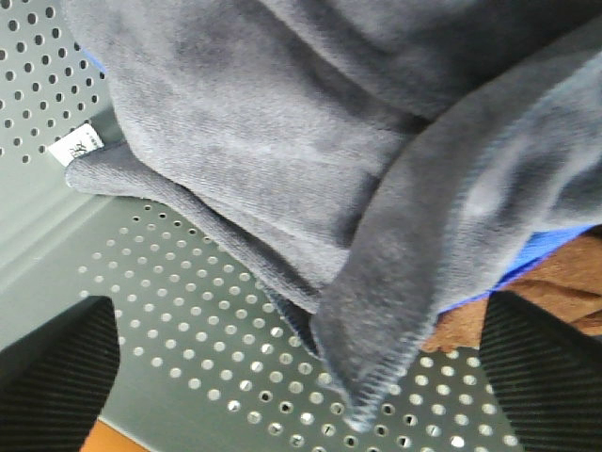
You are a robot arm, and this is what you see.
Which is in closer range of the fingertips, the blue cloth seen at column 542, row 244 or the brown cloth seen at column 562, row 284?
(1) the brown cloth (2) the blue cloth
(2) the blue cloth

